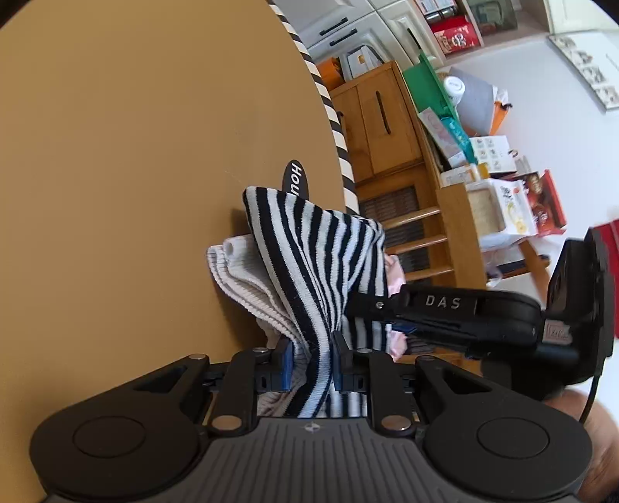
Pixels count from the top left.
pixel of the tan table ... <135, 154>
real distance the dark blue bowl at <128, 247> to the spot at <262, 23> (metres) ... not in the image
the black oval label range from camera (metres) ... 0.240
